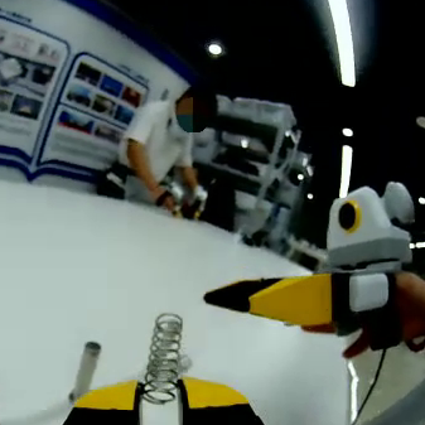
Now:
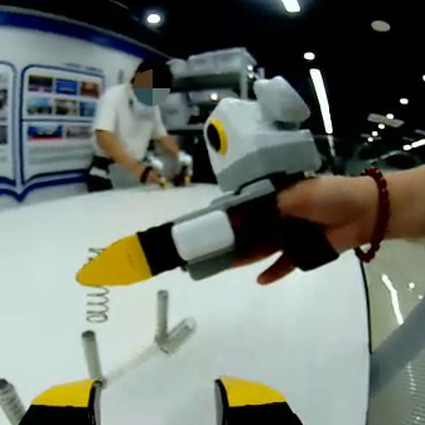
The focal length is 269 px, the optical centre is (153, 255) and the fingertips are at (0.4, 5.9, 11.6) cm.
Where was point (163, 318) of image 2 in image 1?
[159, 349]
